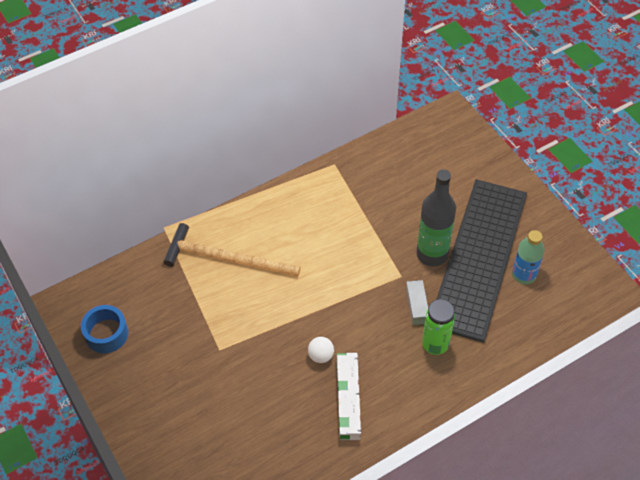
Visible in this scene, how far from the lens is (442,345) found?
2216mm

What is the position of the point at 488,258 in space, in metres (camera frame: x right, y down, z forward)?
(0.393, 0.043, 2.375)

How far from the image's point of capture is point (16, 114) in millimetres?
2295

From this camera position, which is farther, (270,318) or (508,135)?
(508,135)

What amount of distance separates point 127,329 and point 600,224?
5.877 feet

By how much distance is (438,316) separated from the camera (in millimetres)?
2138

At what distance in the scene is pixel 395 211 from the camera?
247.4cm

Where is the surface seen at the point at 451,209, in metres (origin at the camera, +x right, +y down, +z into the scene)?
(0.288, -0.067, 2.227)

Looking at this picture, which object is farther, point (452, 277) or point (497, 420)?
point (452, 277)

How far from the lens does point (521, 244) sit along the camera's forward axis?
7.465 ft

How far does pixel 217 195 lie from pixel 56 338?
2.612ft

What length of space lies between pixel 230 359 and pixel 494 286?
0.624 m

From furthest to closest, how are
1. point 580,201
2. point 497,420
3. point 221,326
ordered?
1. point 580,201
2. point 221,326
3. point 497,420

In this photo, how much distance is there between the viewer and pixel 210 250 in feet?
7.826

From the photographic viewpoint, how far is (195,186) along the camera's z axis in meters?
2.850

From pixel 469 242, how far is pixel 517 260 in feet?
0.457

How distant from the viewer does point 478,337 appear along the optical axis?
2.261 m
